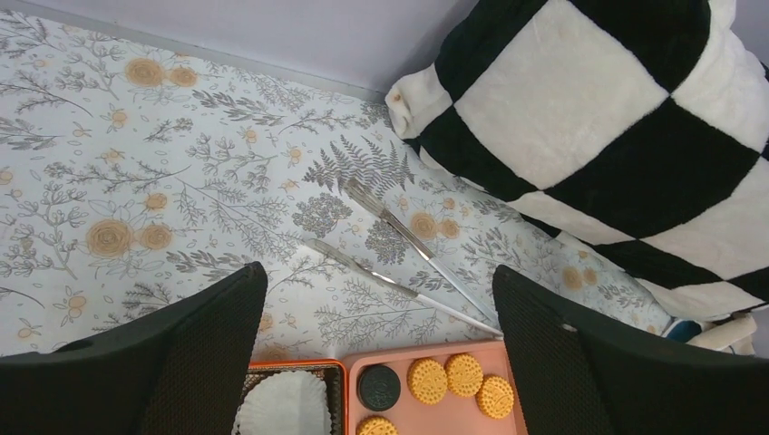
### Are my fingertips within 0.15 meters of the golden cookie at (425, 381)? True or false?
False.

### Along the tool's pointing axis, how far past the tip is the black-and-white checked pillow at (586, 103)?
Approx. 0.249 meters.

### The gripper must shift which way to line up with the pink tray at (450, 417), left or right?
Right.

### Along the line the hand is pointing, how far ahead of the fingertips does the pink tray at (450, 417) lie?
Approx. 0.032 meters.

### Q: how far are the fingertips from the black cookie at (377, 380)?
Approx. 0.302 meters.

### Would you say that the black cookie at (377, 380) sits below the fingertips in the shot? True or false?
True.

